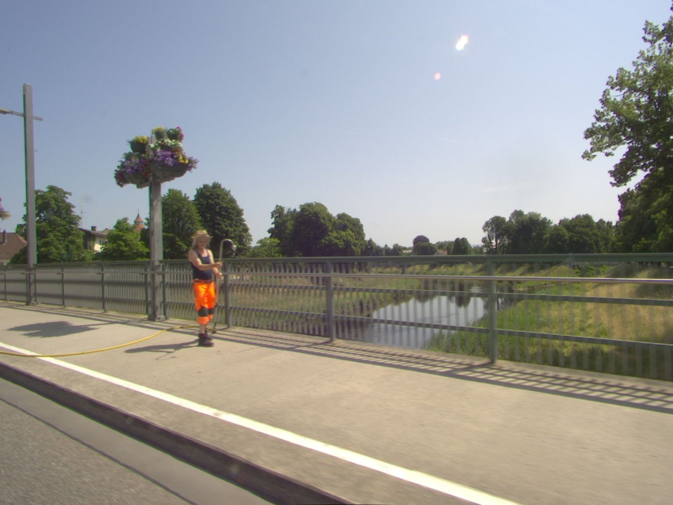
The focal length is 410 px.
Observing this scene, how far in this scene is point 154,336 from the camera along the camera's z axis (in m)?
7.30

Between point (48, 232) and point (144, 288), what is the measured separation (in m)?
52.7

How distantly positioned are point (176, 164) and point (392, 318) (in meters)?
5.85

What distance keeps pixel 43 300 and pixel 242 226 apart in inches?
2511

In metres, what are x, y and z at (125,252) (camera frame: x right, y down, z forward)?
(-30.48, -0.01, 60.14)

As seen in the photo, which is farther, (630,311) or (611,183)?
(630,311)

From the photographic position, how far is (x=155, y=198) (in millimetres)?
9392

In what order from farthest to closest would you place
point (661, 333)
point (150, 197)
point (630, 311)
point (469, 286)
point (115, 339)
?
1. point (630, 311)
2. point (661, 333)
3. point (150, 197)
4. point (115, 339)
5. point (469, 286)

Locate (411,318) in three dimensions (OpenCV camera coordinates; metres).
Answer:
(1.03, 0.88, 5.67)

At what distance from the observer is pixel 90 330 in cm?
811

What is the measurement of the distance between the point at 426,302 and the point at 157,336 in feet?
15.7

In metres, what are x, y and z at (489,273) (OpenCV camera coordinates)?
(1.86, 0.24, 4.99)

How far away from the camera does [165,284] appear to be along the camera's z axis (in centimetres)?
920

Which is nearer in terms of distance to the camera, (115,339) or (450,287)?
(450,287)

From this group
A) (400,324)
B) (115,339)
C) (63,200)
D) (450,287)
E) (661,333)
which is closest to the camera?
(450,287)

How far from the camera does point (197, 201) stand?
73.4 m

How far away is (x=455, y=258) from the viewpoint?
17.3 ft

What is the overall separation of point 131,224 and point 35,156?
52592 mm

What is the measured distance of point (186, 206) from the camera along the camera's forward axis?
67.3 meters

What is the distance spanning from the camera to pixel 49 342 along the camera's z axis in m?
7.11

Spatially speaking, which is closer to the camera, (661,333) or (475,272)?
(475,272)

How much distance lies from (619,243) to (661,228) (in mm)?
17038

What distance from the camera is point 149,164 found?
9.05 meters
